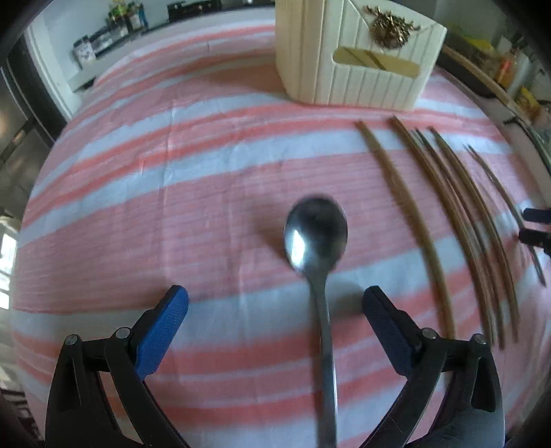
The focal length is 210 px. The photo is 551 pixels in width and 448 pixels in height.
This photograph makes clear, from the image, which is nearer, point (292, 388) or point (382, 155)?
point (292, 388)

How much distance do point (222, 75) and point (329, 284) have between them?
0.865 ft

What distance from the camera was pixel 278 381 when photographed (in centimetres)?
9.1

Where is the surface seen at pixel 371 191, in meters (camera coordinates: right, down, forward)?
(0.069, -0.026, 0.138)

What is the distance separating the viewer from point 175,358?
94mm

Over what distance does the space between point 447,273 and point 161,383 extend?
19.8 centimetres

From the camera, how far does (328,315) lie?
0.346ft

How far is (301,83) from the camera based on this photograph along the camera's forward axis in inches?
6.42

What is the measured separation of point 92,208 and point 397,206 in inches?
9.73

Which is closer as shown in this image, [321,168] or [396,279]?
[396,279]

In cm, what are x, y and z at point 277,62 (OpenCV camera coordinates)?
(0.5, -20.6, 20.7)

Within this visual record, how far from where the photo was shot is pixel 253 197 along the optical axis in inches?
5.35

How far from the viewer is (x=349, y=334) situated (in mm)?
100

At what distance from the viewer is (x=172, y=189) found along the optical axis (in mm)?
140

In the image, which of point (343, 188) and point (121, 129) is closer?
point (343, 188)

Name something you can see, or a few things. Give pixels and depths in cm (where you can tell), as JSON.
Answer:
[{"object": "metal spoon", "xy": [315, 241], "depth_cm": 11.0}, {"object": "cream ribbed utensil holder", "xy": [354, 51]}, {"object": "red-and-white striped cloth", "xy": [172, 172], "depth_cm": 14.7}]

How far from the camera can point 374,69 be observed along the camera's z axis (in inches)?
5.48

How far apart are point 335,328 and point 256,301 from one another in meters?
0.046
